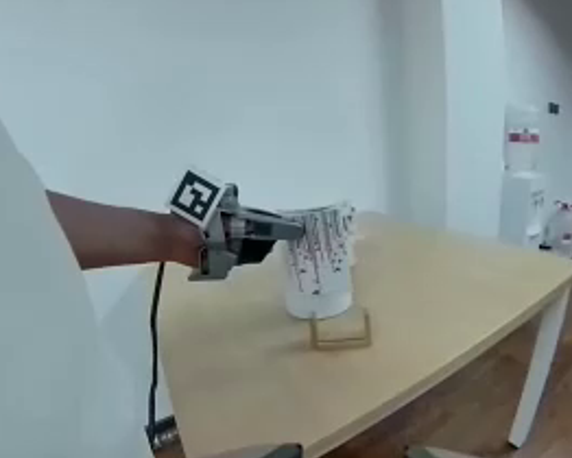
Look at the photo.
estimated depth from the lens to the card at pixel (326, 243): 48.8 centimetres
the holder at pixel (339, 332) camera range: 54.4 centimetres
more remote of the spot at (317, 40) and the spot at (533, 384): the spot at (317, 40)
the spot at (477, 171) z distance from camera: 143.4 centimetres
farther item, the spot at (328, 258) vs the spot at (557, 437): the spot at (557, 437)
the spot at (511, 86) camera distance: 180.5 centimetres
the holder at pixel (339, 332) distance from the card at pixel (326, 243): 17.0 centimetres
